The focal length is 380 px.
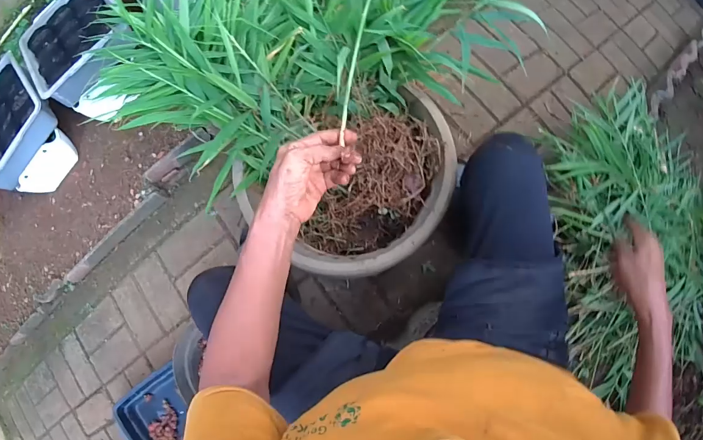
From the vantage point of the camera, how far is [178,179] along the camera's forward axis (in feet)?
3.194

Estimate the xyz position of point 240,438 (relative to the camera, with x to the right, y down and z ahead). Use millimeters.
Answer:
(-87, 177, 256)

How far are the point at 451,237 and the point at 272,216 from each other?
0.601 meters

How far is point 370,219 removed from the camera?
29.66 inches

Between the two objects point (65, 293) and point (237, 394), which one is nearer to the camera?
point (237, 394)

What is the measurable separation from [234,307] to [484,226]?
0.326m

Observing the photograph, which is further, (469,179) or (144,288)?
(144,288)

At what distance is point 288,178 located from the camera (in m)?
0.403

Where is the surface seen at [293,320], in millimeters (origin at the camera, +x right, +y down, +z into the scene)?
(-77, 135, 489)

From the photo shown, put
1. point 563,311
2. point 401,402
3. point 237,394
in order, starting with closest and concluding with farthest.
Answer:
point 401,402 < point 237,394 < point 563,311

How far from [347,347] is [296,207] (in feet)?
0.699

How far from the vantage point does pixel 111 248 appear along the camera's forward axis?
955 mm

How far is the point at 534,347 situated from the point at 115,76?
744mm

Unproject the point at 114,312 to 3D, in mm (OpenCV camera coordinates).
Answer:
(-707, 275, 934)

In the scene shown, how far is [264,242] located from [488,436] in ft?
0.978

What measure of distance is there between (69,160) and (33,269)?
411mm

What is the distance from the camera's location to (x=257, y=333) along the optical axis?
1.267 ft

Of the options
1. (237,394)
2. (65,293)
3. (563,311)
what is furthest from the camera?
(65,293)

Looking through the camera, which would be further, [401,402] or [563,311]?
[563,311]

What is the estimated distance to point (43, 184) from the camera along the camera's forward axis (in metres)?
0.845

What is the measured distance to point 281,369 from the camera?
0.465 m

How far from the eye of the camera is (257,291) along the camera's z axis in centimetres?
39.6

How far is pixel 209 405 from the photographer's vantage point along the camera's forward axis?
1.027ft
